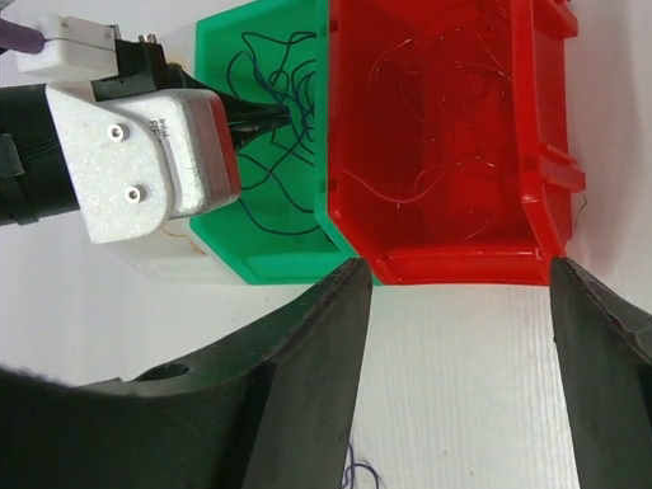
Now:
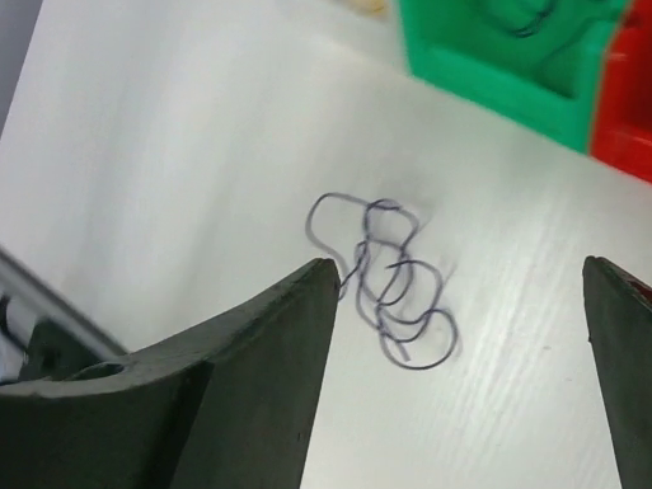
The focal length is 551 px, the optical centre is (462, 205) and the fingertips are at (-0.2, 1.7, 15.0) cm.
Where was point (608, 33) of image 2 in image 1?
[323, 200]
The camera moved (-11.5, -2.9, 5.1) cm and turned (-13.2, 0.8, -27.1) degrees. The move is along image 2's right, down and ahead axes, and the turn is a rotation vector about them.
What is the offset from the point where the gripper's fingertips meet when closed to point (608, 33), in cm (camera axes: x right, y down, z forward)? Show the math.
In image 1: (323, 200)
Lens distortion: small
Without the rotation = (323, 200) rotated by (13.2, -0.8, 27.1) degrees = (358, 6)
Disparity in x = 358 - 608 = -250 px
Pixels from centre = 358 - 462 = -104 px
Depth = (focal length · move right - pixels from centre · move ahead) / disparity = (551 · (-11.5) - (-104) · 5.1) / (-250) = (-6336.5 - (-530.4)) / (-250) = -5806.1 / (-250) = 23.2 cm
Right of the camera = (x - centre x) · depth / focal length = (608 - 462) · 23.2 / 551 = 6.1 cm
Down from the camera = (y - centre y) · depth / focal length = (33 - 205) · 23.2 / 551 = -7.2 cm
From the fingertips = (right, down, depth) - fingertips = (6.1, -7.2, 23.2) - (-0.2, 1.7, 15.0) = (6.3, -8.9, 8.2) cm
Between the fingers? no
